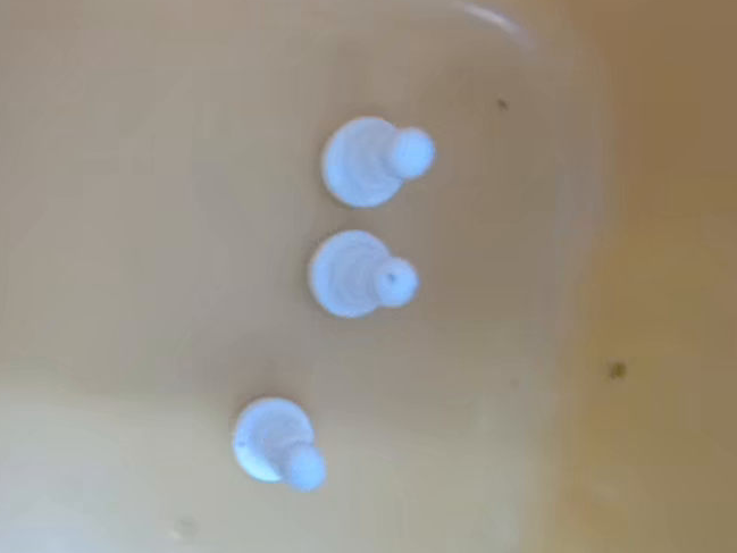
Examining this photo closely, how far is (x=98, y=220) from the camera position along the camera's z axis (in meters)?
0.14

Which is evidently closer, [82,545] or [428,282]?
[82,545]

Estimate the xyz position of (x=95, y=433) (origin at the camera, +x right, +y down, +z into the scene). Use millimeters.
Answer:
(-53, 29, 146)

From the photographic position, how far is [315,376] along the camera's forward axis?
16.2 centimetres

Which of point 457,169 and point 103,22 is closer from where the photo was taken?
point 103,22

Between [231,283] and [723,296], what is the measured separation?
0.08 metres

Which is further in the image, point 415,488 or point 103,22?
point 415,488

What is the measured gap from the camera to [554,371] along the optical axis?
179 millimetres

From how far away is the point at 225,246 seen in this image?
0.15 meters

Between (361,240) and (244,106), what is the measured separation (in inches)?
1.31

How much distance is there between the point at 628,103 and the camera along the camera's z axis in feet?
0.57

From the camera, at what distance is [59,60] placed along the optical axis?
0.454 feet

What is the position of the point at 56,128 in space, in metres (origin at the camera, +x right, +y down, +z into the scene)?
(-0.058, -0.028, 0.139)

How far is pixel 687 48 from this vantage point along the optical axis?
159mm

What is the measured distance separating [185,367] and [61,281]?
0.098 feet

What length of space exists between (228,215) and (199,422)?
40 millimetres

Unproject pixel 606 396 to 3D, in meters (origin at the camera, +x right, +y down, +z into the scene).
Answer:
(0.041, 0.022, 0.172)

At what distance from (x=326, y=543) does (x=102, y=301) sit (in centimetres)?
6.7

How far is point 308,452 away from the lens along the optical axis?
0.506ft

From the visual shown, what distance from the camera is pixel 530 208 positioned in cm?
17.7

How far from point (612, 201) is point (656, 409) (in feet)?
0.13
